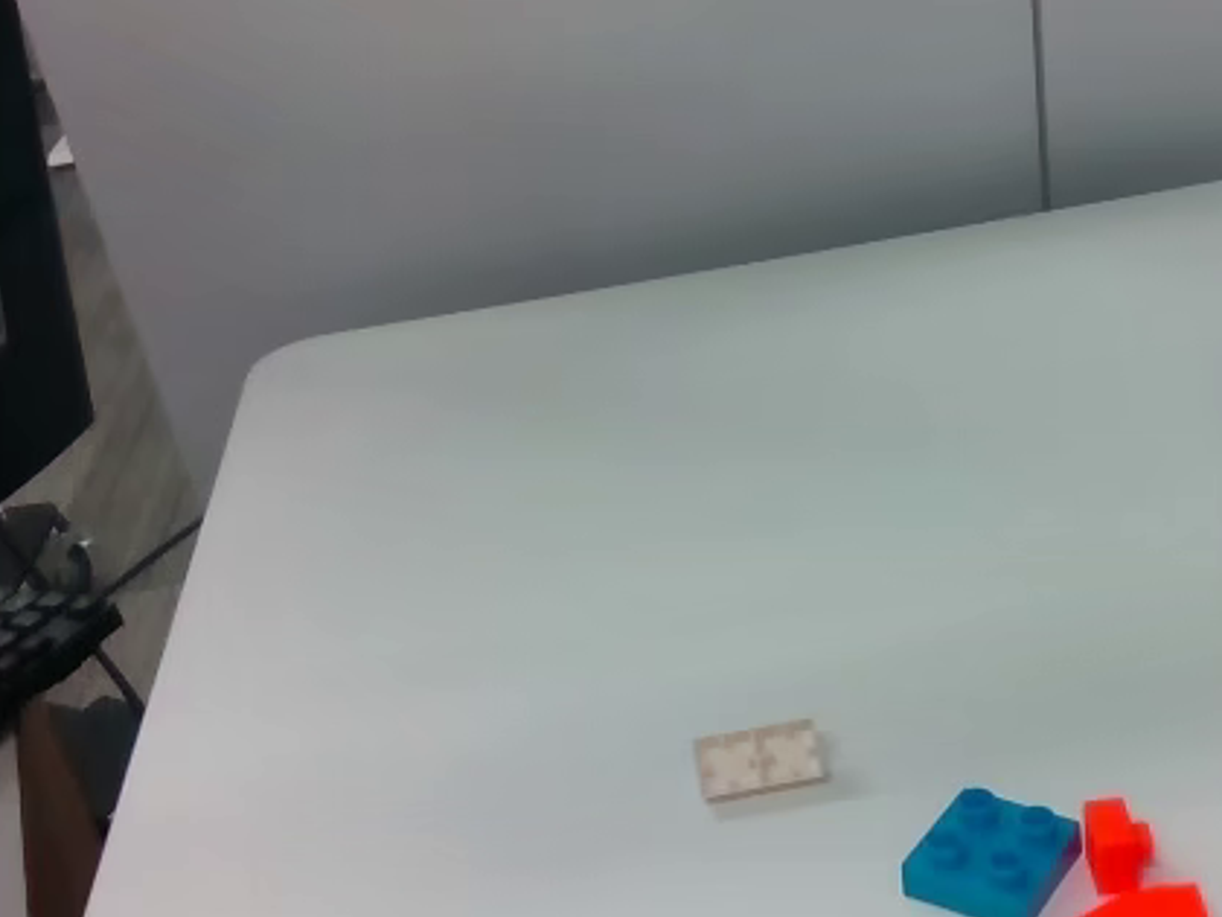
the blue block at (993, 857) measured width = 32 mm.
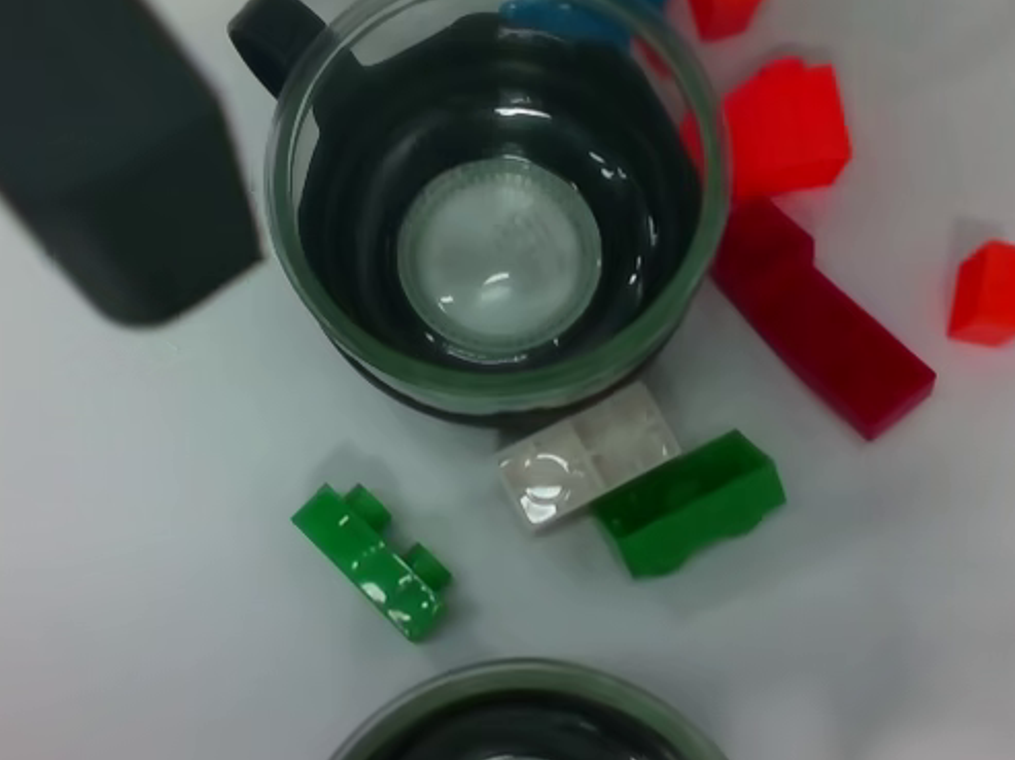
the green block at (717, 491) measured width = 19 mm.
